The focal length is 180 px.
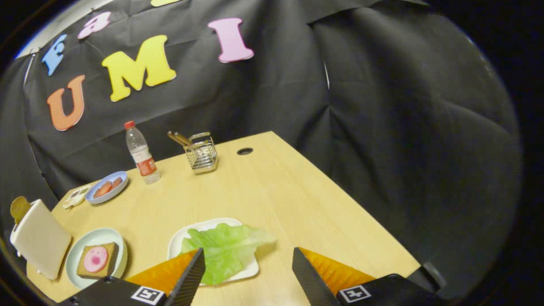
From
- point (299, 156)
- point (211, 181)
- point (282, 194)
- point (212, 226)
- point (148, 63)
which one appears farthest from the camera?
point (148, 63)

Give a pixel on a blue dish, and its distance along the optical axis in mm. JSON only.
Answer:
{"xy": [108, 188], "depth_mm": 445}

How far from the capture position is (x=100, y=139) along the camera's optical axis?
0.62 meters

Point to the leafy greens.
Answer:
[225, 248]

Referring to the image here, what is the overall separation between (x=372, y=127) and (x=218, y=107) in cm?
70.3

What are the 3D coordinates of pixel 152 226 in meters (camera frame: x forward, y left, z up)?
(0.295, 0.252, -0.174)

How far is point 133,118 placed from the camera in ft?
2.24

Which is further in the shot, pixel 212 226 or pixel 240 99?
pixel 240 99

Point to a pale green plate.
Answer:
[77, 251]

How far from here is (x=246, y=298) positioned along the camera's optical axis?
0.14 meters

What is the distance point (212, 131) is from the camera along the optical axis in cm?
86.4

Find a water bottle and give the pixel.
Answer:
(142, 160)

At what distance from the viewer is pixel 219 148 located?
0.72 m

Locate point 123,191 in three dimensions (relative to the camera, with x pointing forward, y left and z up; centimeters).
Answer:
(46.8, 51.4, -14.3)

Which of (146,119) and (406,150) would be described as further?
(146,119)

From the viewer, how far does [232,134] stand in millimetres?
904

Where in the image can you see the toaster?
[40, 238]

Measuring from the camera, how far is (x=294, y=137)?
0.99 m

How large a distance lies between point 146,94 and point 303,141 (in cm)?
86.4

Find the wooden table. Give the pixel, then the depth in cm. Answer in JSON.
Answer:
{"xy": [283, 200], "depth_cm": 34.1}

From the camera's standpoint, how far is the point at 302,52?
820mm

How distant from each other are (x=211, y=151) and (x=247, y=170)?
143 millimetres

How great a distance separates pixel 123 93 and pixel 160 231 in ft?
2.62
